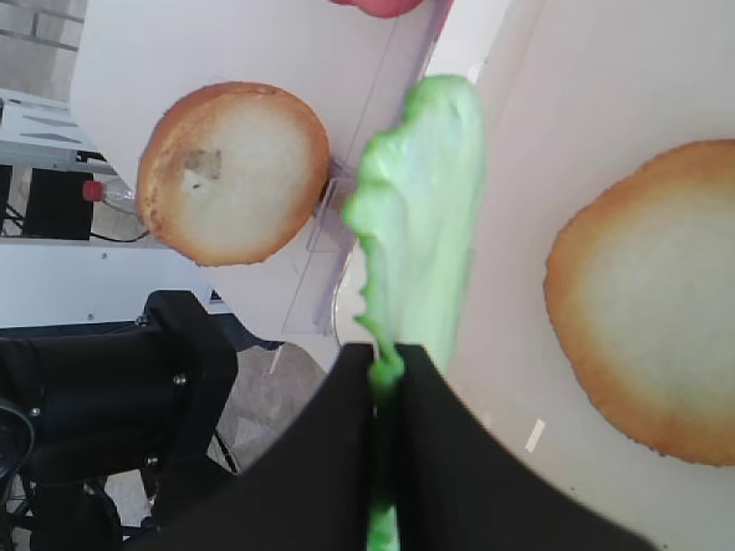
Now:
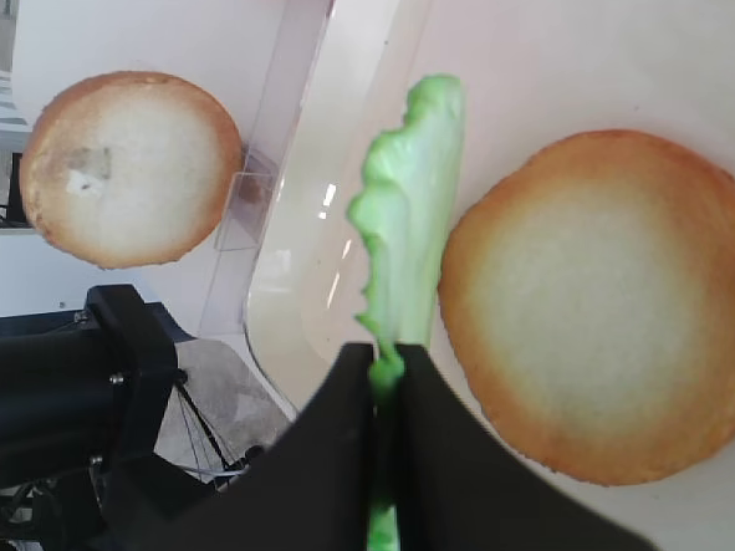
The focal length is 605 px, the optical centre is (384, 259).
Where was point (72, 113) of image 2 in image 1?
[193, 117]
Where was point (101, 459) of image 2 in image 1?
[156, 460]
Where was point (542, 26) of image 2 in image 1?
[650, 47]
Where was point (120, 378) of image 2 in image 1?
[182, 379]
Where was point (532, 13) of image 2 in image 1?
[640, 35]
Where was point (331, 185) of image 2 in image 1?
hidden
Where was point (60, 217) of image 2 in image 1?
[171, 212]
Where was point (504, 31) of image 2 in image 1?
[610, 51]
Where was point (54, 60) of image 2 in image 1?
[119, 75]
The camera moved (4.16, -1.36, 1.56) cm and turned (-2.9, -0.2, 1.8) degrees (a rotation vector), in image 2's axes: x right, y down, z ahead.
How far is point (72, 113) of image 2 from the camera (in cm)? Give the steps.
Match in image 1: (193, 117)
Lens distortion: small
Without the rotation = (193, 117) rotated by (2.9, 0.2, -1.8) degrees = (188, 91)
Disparity in x = 188 - 72 = 116 px
Pixels from centre = 188 - 384 = -196 px
Depth = (focal length · move right - pixels from centre · move ahead) / disparity = (605 · 4.16 - (-196) · 1.56) / 116 = (2516.8 - (-305.76)) / 116 = 2822.56 / 116 = 24.3 cm
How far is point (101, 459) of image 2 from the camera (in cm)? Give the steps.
Match in image 1: (156, 460)
Lens distortion: small
Without the rotation = (156, 460) rotated by (2.9, 0.2, -1.8) degrees = (168, 433)
Disparity in x = 168 - 101 = 67 px
Pixels from centre = 168 - 384 = -216 px
Depth = (focal length · move right - pixels from centre · move ahead) / disparity = (605 · 4.16 - (-216) · 1.56) / 67 = (2516.8 - (-336.96)) / 67 = 2853.76 / 67 = 42.6 cm
